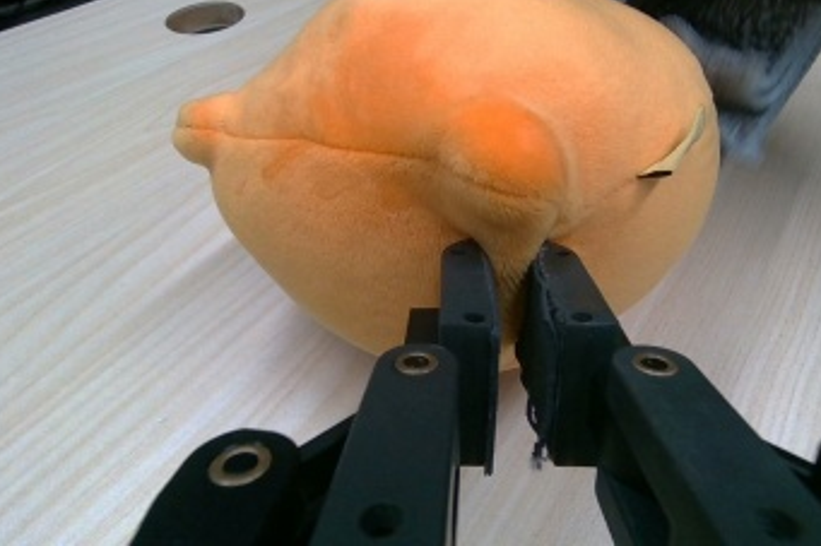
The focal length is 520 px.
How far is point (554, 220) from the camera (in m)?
0.100
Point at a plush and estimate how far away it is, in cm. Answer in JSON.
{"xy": [482, 107], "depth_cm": 9.5}
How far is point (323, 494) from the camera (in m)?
0.065
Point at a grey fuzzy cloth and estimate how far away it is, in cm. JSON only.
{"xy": [752, 18], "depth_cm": 17.6}
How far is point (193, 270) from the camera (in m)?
0.196
